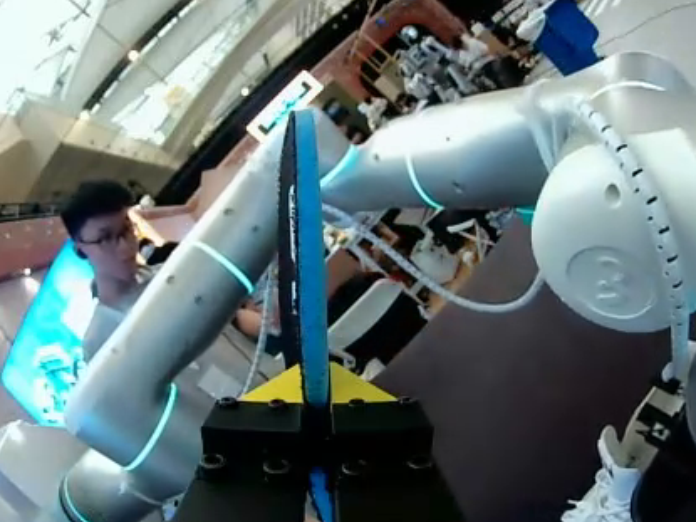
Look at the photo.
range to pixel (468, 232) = 2098 millimetres
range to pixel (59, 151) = 3928 millimetres
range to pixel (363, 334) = 1590 millimetres
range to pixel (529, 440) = 459 millimetres
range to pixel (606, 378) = 414 millimetres
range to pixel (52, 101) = 3342 millimetres
